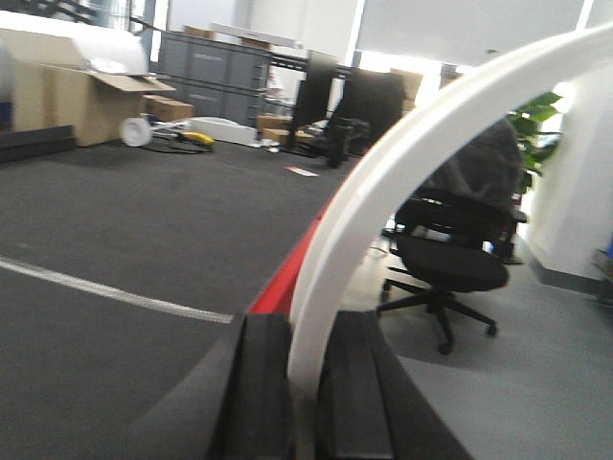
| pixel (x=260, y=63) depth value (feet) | 8.3 |
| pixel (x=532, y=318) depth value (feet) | 8.8 |
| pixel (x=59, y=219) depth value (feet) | 3.4 |
